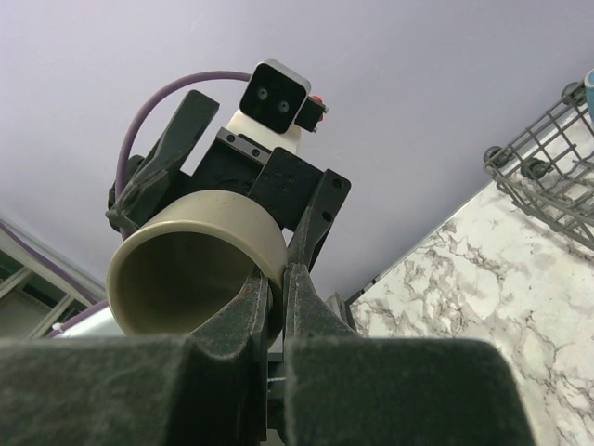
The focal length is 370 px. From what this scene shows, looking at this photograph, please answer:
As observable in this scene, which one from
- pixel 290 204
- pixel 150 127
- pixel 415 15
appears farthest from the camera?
pixel 150 127

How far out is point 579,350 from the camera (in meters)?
0.340

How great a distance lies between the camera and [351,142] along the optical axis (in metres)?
0.624

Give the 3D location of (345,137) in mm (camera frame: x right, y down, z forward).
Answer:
(78, -151, 620)

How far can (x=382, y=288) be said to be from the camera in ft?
2.103

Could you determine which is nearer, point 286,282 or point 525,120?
point 286,282

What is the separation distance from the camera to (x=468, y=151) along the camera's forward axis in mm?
633

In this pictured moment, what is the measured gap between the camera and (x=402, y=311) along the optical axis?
0.562 metres

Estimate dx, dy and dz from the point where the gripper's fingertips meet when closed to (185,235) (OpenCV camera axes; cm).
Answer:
(-4.6, -1.5, 1.4)

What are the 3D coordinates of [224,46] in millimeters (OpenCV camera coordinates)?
(-117, -277, 561)

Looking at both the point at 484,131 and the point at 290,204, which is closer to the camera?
the point at 290,204

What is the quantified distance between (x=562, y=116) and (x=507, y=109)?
0.130 m

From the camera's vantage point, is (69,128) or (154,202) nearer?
(154,202)

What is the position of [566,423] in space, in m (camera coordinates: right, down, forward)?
(0.231, 0.171, 0.312)

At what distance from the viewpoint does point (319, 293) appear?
2.446 feet

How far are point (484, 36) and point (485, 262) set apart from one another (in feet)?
1.166

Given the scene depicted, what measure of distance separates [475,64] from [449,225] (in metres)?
0.263

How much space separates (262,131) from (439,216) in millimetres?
500

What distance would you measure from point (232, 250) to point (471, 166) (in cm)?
59.3

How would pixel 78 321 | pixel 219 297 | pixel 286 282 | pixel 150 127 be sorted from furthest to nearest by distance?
1. pixel 150 127
2. pixel 78 321
3. pixel 219 297
4. pixel 286 282

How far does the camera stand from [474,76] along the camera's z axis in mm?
587

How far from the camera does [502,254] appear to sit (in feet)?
1.594

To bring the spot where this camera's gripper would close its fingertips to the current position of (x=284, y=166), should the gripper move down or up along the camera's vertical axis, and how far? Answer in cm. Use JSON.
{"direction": "up", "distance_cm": 6.1}

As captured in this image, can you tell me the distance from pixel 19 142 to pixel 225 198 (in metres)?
0.658

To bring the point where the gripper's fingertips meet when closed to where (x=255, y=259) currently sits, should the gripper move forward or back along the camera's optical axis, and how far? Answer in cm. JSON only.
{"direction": "back", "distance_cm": 2.8}

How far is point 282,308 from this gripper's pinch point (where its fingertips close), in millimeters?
24

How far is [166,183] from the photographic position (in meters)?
0.182
